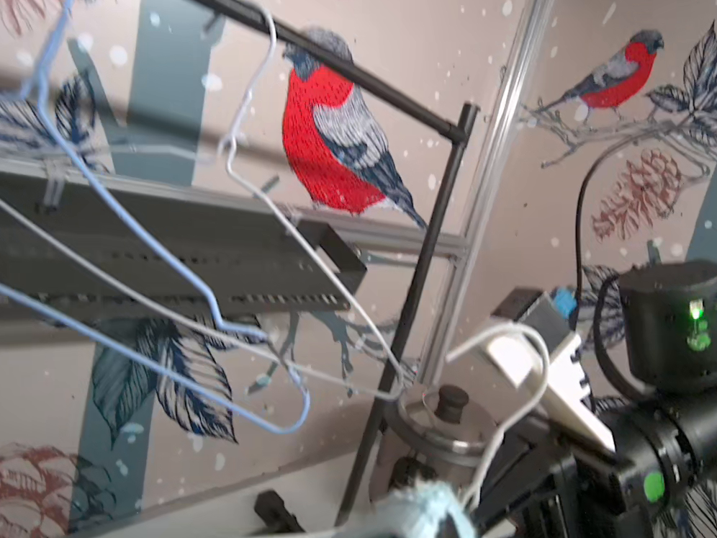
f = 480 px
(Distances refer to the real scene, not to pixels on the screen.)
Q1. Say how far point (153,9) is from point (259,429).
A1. About 599 millimetres.

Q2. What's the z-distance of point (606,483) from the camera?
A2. About 233 millimetres.

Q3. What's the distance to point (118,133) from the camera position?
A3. About 582 millimetres.

